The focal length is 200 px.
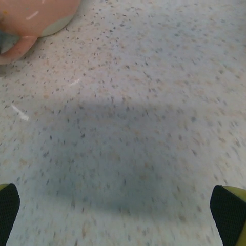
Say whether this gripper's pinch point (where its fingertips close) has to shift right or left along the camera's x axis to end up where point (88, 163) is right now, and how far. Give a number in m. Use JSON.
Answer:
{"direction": "left", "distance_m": 0.024}

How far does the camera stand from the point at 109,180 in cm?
15.6

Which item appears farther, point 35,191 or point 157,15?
point 157,15

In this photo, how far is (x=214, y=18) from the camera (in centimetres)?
18.8

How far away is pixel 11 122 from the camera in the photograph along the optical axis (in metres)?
0.177

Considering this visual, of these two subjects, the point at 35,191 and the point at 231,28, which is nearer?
the point at 35,191

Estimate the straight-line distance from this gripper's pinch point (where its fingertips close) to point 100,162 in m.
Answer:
0.069

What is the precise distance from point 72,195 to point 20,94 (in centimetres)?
10.5

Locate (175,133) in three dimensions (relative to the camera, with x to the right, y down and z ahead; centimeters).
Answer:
(4.2, 0.8, 16.3)

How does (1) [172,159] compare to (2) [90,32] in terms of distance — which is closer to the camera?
(1) [172,159]

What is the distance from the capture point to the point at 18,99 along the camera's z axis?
0.183m

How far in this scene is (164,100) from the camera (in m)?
0.171

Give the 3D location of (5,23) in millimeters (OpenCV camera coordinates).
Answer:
(-92, -78, 150)

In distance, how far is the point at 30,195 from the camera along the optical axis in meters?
0.158

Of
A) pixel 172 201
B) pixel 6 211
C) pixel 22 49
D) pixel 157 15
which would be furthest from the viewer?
pixel 157 15

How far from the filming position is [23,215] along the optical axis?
15.4 cm

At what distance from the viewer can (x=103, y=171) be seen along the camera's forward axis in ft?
0.521

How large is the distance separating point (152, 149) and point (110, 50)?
0.329 ft

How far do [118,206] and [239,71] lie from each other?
5.86 inches

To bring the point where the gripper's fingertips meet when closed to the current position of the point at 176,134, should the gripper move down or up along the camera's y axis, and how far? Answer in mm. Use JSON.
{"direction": "up", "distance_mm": 25}

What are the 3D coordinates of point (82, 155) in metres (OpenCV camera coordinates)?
(-0.034, 0.027, 0.163)

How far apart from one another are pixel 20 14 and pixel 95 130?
10.7cm

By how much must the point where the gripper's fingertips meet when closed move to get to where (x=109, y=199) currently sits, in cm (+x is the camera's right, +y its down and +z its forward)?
(-0.6, 2.4, 6.0)

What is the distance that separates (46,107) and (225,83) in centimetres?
15.6

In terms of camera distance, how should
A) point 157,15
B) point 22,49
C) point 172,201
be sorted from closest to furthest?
point 172,201 < point 22,49 < point 157,15

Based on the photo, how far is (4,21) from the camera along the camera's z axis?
0.147 m

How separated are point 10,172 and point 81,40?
0.138 meters
